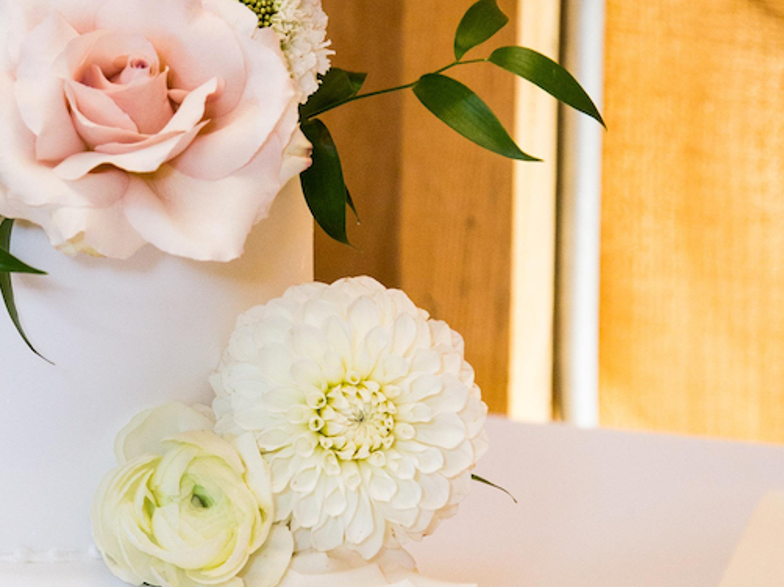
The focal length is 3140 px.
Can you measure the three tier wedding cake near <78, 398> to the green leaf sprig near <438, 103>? approx. 15.2 cm
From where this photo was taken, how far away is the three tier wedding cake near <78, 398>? approx. 102.2 cm
